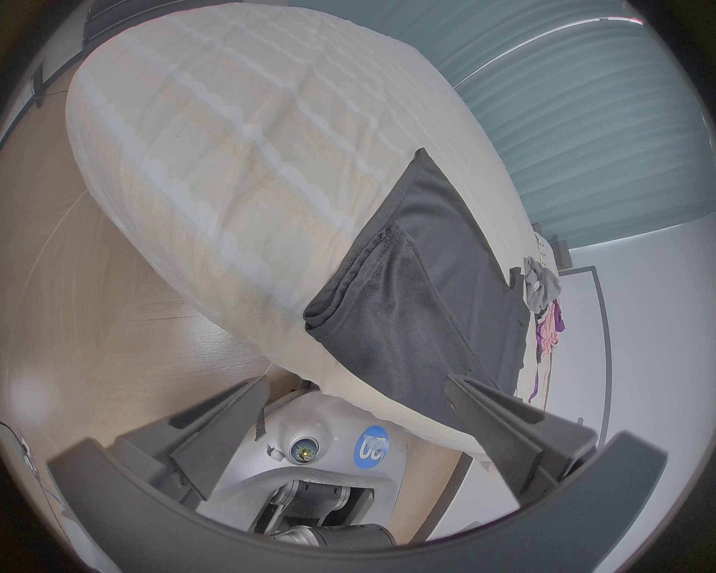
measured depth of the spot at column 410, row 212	21.3 centimetres
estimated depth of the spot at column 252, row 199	12.0 centimetres
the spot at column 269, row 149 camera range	12.8 centimetres
